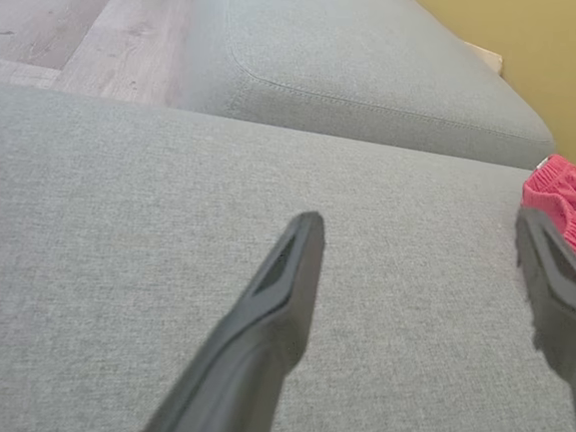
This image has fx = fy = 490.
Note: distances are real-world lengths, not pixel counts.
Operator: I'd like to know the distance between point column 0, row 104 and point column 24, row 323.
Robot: about 20.0 centimeters
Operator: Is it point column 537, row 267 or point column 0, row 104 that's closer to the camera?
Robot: point column 537, row 267
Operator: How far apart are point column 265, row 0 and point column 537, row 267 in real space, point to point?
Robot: about 80.9 centimeters
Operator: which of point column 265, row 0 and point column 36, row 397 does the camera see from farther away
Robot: point column 265, row 0
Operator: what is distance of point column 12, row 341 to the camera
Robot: about 21.5 centimeters
